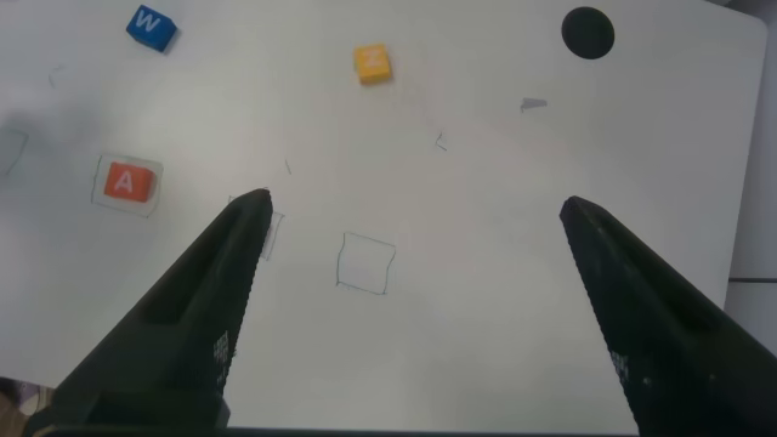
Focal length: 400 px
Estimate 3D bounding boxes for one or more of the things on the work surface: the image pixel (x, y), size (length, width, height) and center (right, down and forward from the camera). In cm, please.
1. red letter block: [124, 181]; [3.4, 3.1, 1.5]; [-22.8, -3.1, 34.7] cm
2. yellow letter block: [372, 62]; [3.3, 3.1, 1.7]; [-1.6, -14.7, 38.0] cm

